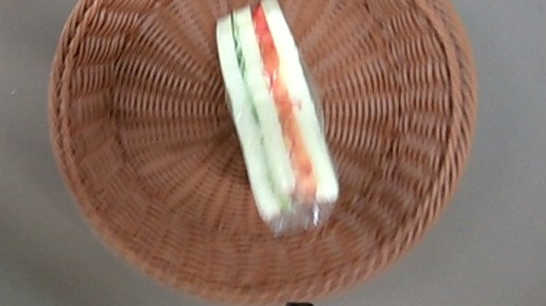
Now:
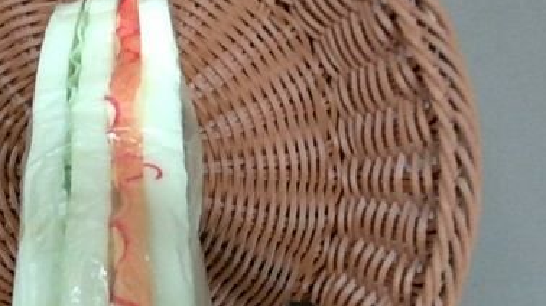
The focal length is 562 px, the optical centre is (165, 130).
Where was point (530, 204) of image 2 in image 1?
[528, 70]
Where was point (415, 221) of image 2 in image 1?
[442, 100]
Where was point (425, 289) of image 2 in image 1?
[452, 134]
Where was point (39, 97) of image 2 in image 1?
[227, 78]
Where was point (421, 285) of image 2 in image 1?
[449, 133]
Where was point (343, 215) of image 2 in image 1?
[403, 102]
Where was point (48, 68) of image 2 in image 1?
[226, 61]
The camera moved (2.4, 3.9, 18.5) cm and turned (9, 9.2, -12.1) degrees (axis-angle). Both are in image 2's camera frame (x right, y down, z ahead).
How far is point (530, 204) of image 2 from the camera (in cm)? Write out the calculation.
Same point in image 1: (528, 70)
Lens distortion: small
Without the rotation = (528, 70) rotated by (-9, -9.2, 12.1) degrees = (408, 222)
Shift in x = 408 − 530 = -122 px
Pixels from centre = 408 − 165 = 243 px
Depth = (focal length × move right − pixels from centre × move ahead) / shift = (562 × 2.4 − 243 × 18.5) / (-122) = (1348.8 − 4495.5) / (-122) = -3146.7 / (-122) = 25.8 cm
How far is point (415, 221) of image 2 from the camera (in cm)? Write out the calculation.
Same point in image 1: (442, 100)
Lens distortion: small
Without the rotation = (442, 100) rotated by (-9, -9.2, 12.1) degrees = (331, 234)
Shift in x = 331 − 415 = -84 px
Pixels from centre = 331 − 165 = 166 px
Depth = (focal length × move right − pixels from centre × move ahead) / shift = (562 × 2.4 − 166 × 18.5) / (-84) = (1348.8 − 3071) / (-84) = -1722.2 / (-84) = 20.5 cm
